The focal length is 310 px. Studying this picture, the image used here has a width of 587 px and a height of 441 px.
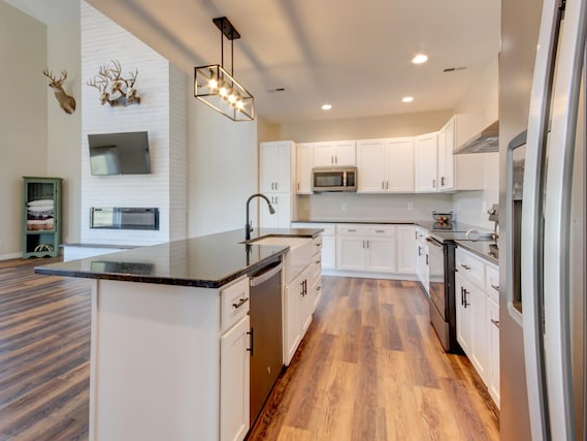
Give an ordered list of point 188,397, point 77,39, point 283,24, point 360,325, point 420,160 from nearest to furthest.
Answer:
point 188,397, point 283,24, point 360,325, point 420,160, point 77,39

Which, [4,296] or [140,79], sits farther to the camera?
[140,79]

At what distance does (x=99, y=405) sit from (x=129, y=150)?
5295 mm

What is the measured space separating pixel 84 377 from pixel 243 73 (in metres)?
3.17

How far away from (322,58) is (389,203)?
120 inches

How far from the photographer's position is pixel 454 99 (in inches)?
178

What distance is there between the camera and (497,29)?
2.60 meters

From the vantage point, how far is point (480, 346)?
6.34ft

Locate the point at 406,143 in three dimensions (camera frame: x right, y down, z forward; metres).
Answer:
(1.84, -1.26, 4.99)

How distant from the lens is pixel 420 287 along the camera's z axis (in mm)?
4372

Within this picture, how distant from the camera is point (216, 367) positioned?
1.20 m

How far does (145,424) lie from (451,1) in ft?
10.4

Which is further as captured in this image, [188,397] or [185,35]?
[185,35]

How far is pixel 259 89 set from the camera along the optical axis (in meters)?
3.97

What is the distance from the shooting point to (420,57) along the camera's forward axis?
3.14m

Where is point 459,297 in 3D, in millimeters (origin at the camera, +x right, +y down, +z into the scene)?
(1265, 589, 2349)

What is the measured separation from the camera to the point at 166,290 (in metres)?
1.25

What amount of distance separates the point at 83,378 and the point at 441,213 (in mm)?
4873

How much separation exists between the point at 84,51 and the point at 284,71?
512 centimetres

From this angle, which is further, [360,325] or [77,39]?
[77,39]

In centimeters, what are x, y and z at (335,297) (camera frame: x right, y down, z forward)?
(54, 99, 393)

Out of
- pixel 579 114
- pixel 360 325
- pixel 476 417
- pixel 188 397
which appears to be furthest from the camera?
pixel 360 325

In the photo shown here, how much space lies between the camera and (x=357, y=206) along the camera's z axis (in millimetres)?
5616
